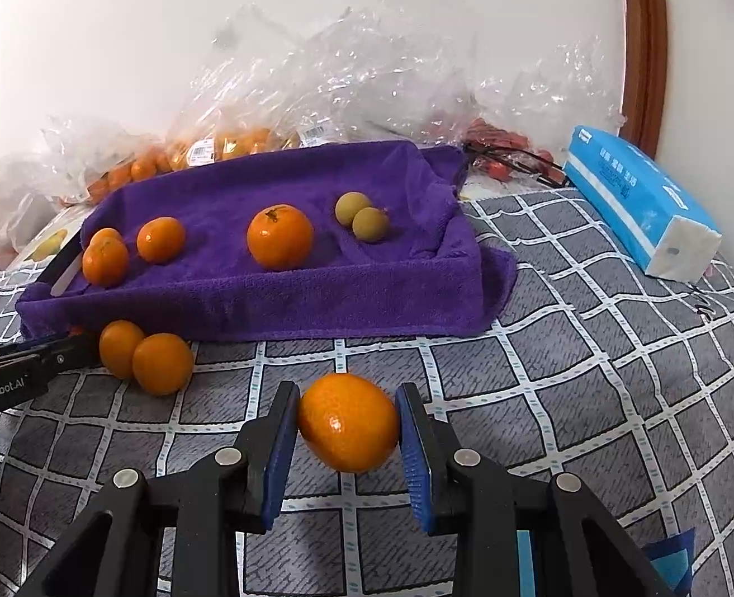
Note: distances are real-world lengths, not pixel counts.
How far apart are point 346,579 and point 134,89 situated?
65.3 cm

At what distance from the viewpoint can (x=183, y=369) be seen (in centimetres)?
15.0

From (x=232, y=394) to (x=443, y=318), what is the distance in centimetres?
11.1

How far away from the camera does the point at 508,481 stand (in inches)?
2.63

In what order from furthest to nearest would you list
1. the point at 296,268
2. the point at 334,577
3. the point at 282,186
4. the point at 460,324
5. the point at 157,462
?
the point at 282,186, the point at 296,268, the point at 460,324, the point at 157,462, the point at 334,577

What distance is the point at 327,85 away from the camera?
12.97 inches

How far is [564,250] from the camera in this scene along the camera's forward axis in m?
0.218

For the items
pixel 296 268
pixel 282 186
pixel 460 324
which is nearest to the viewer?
pixel 460 324

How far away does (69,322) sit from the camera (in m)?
0.165

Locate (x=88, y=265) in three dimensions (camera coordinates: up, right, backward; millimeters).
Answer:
(27, -214, -200)

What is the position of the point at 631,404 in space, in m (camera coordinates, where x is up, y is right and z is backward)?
(-0.048, 0.124, -0.120)

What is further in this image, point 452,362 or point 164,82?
point 164,82

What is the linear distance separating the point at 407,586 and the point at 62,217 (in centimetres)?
62.2

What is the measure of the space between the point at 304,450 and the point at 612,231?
0.275 meters

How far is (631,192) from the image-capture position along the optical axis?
0.641ft

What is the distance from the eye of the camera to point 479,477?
0.070 metres

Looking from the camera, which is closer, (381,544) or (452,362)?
(381,544)

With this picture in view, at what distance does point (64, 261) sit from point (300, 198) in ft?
0.765

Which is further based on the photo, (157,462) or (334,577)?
(157,462)

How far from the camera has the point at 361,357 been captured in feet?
0.546

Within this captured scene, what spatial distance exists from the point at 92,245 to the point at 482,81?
1.602 feet

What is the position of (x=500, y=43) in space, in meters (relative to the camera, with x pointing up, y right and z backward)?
(0.356, 0.192, -0.359)

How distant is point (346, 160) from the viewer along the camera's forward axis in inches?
12.32
